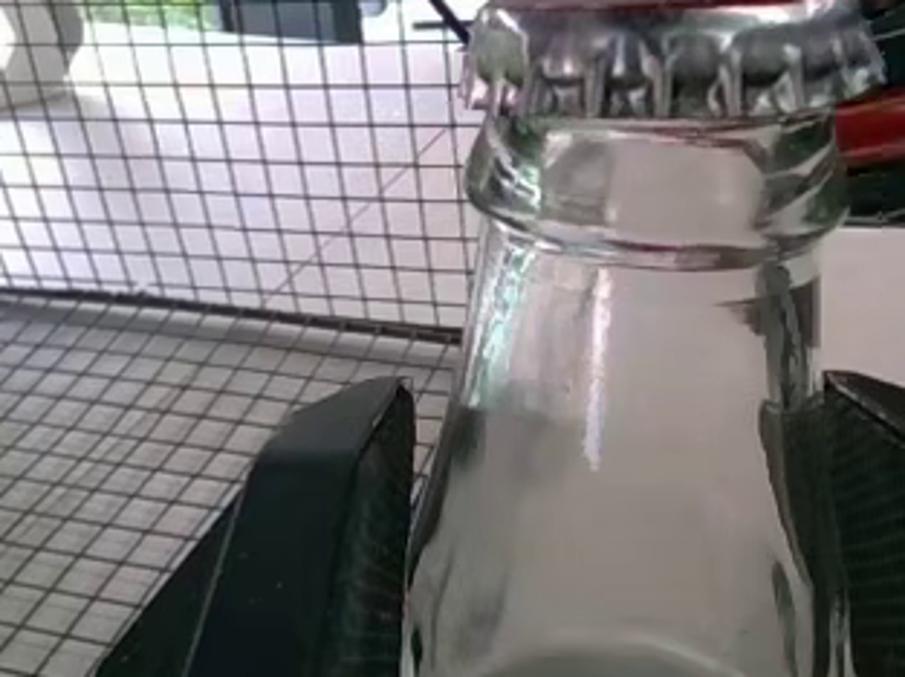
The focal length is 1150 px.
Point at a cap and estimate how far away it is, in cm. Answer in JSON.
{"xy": [669, 36], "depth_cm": 8.4}
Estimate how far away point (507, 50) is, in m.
0.09
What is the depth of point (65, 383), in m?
0.35
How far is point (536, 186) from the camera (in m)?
0.09
